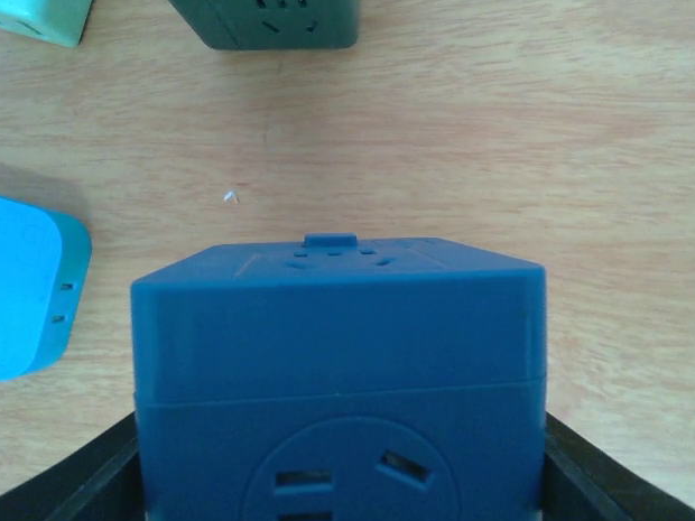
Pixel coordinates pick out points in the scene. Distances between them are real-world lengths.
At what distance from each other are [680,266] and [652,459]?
0.221 feet

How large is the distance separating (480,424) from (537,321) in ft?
0.057

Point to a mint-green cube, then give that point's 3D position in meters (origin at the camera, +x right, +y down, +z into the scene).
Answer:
[34,12], at (-0.110, -0.087, 0.151)

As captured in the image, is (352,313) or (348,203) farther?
(348,203)

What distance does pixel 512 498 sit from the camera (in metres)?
0.067

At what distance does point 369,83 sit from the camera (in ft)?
0.530

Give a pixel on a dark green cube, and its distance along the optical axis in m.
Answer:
(269, 15), 0.136 m

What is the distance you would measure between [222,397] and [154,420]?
0.010m

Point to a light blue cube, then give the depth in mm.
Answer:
(22, 287), 157 mm

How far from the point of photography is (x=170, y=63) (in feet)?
0.555

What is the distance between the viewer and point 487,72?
157 millimetres

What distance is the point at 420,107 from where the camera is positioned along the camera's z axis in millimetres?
160

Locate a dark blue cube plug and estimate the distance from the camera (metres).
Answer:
(336,371), 0.062 metres

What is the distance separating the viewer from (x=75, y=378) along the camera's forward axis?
17.2 centimetres

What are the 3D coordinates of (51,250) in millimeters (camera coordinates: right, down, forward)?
(-107, -4, 157)

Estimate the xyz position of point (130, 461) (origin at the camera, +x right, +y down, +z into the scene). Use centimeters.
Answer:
(-3.1, 2.9, 6.3)

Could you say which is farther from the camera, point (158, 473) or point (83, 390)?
point (83, 390)

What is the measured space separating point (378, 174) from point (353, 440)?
11.4 cm

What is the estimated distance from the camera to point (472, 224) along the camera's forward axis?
0.158m

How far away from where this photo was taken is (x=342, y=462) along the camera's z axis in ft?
0.206
